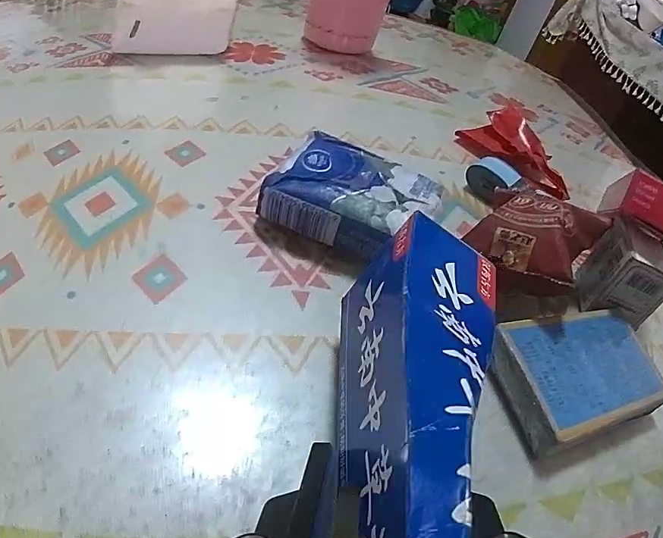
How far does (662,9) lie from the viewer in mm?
1145

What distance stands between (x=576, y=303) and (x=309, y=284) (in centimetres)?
14.0

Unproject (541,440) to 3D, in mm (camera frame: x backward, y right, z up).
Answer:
(-148, 76, -61)

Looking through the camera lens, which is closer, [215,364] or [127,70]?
[215,364]

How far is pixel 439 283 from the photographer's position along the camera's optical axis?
0.109 meters

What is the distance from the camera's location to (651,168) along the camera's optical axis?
1.376m

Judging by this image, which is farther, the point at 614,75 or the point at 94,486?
the point at 614,75

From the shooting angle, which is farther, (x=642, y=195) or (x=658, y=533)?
(x=642, y=195)

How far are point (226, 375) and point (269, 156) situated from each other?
0.137m

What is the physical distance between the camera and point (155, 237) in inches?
7.51

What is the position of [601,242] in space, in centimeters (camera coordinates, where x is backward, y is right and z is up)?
(-21.2, 13.8, 1.7)

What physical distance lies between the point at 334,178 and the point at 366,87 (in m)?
0.183

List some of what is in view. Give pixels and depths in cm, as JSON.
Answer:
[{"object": "blue carton", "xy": [413, 393], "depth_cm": 8.4}]

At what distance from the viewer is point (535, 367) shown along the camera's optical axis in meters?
0.162

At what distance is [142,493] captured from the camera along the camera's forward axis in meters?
0.118

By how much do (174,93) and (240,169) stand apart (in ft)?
0.327

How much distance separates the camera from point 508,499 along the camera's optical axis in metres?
0.140

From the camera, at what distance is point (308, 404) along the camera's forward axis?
0.152 metres
